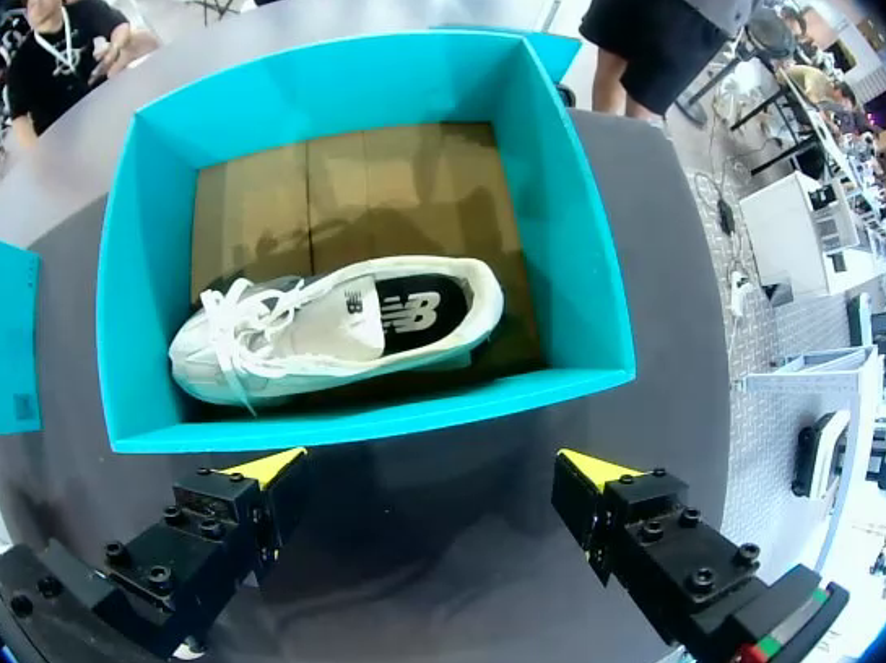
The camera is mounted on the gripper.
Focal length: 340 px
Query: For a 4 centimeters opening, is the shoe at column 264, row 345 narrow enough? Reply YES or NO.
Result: NO
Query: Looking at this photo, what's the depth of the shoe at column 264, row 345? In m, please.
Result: 0.222 meters, roughly.
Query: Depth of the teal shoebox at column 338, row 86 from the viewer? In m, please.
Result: Estimated at 0.250 meters.
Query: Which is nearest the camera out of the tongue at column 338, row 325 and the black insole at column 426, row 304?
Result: The tongue is closer to the camera.
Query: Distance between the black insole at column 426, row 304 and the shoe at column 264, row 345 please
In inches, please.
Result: ~5.1 inches
